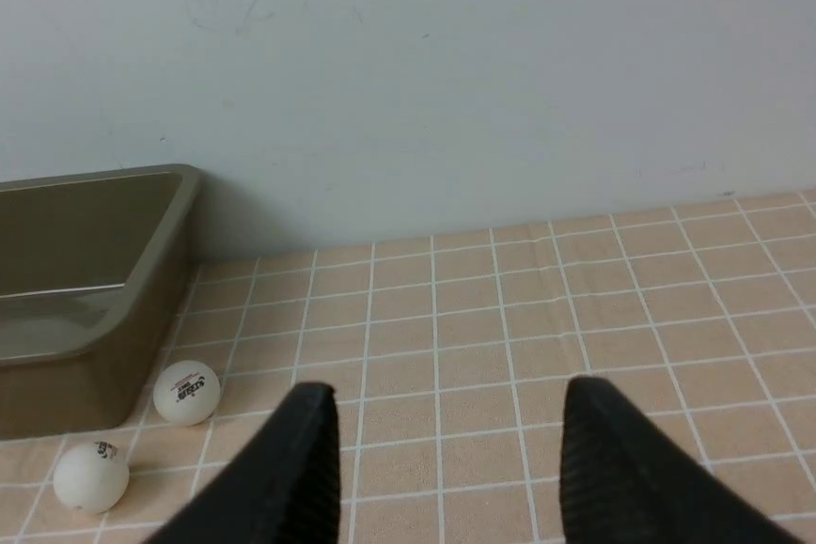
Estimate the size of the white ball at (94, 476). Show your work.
Actual size ~ 4.0 cm
Edge pixels: (56, 468), (127, 484)
Size in pixels = sqrt((127 - 56)**2 + (484 - 468)**2) = 73 px
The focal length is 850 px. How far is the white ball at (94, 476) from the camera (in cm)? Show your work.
Depth = focal length * actual size / size in pixels = 850 * 4.0 / 73 = 46.6 cm
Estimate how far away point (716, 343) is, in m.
0.534
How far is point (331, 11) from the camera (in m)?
0.595
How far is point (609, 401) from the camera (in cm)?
10.6
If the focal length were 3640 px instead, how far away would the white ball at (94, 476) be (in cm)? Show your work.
Depth = focal length * actual size / size in pixels = 3640 * 4.0 / 73 = 199.5 cm
